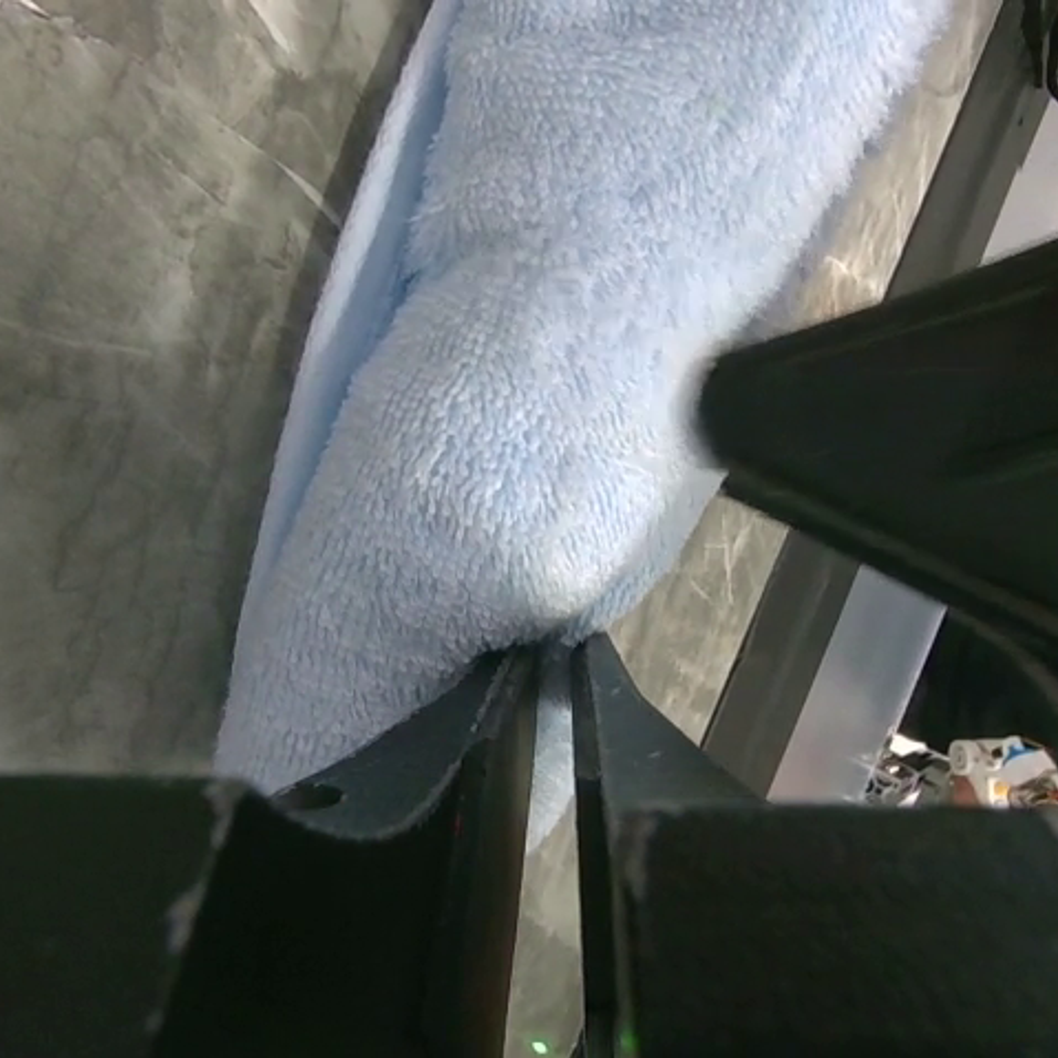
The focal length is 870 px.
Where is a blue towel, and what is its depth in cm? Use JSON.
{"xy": [599, 182], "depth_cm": 11.8}
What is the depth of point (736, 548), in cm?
31.9
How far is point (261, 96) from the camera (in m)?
0.114
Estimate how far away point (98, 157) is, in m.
0.101
